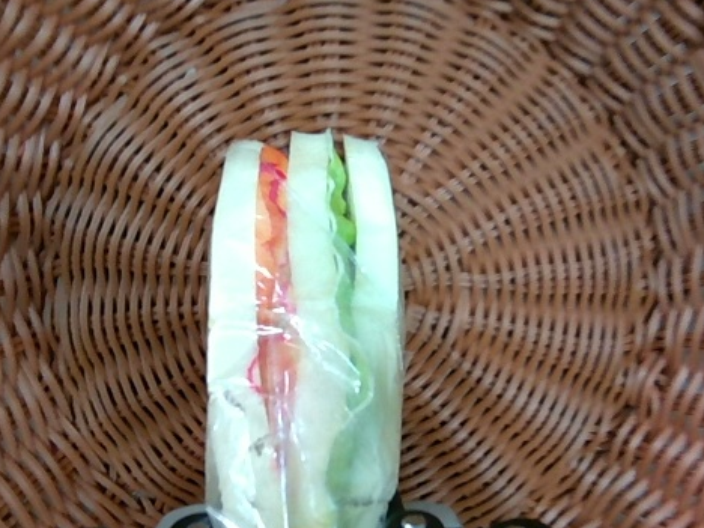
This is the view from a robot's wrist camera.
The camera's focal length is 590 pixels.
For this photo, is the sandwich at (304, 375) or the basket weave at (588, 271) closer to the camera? sandwich
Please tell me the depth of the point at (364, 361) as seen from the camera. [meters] 0.139
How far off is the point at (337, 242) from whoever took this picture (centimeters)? 14.9
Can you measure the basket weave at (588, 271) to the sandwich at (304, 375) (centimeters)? 12.4
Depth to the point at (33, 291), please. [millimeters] 208
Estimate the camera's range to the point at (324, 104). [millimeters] 204
